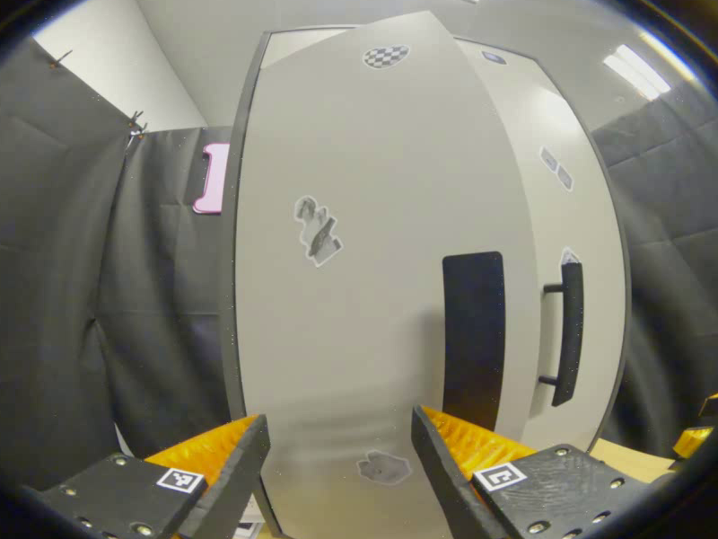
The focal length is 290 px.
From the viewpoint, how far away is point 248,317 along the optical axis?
0.265 meters

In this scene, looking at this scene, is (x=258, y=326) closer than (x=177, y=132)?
Yes

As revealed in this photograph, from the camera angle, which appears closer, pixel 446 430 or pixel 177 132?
pixel 446 430

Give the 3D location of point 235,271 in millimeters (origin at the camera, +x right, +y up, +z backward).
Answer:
(-127, -3, -277)

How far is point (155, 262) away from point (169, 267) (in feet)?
0.181

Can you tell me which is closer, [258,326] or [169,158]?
[258,326]

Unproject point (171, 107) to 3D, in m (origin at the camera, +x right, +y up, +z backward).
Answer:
(-1.580, 1.627, -1.715)

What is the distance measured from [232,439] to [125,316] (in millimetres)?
905

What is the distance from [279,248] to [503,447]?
0.813 ft

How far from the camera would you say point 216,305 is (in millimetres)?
813

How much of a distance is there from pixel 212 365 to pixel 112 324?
1.247ft

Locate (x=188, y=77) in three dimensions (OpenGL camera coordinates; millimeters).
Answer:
(-1573, 2131, -1796)

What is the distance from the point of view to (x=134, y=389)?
0.636 meters

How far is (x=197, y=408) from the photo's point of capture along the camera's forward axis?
71.3 cm

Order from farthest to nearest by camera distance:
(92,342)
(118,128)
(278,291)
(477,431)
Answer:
(118,128), (92,342), (278,291), (477,431)

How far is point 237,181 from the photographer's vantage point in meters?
0.291

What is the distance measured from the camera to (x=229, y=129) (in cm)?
102.1

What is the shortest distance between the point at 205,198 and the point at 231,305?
81.9cm

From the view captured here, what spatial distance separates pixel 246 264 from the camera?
274mm

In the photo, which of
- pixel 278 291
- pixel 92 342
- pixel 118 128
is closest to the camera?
pixel 278 291

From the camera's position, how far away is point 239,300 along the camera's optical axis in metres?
0.271

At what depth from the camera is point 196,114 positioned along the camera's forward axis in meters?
2.241

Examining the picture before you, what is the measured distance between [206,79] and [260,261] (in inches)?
117.04
